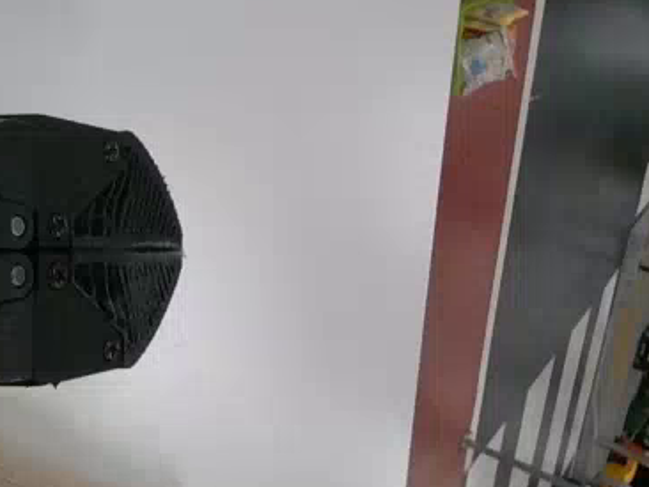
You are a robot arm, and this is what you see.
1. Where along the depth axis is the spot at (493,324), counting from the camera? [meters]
Approximately 3.589 meters.
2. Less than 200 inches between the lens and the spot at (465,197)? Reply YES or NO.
YES
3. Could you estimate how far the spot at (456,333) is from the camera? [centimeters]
It's about 317.9 centimeters away.
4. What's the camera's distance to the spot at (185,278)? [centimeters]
It's about 36.5 centimeters away.
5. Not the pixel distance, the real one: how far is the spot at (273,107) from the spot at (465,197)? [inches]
Approximately 98.5 inches.
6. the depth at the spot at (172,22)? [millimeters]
Looks like 312 millimeters.
